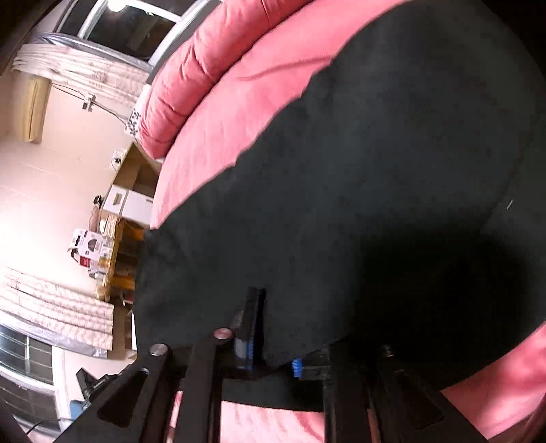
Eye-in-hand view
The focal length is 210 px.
Of the spot at pixel (309, 373) and the spot at pixel (105, 294), the shallower in depth is the spot at pixel (309, 373).
From the viewpoint of this photo, the spot at pixel (209, 62) is 17.0 inches away.
The real-world distance between the spot at pixel (309, 373) and the spot at pixel (278, 66) is approximately 13.2 inches.
The real-world distance between the spot at pixel (209, 62) and the spot at pixel (105, 294) is approximately 59.6 inches.
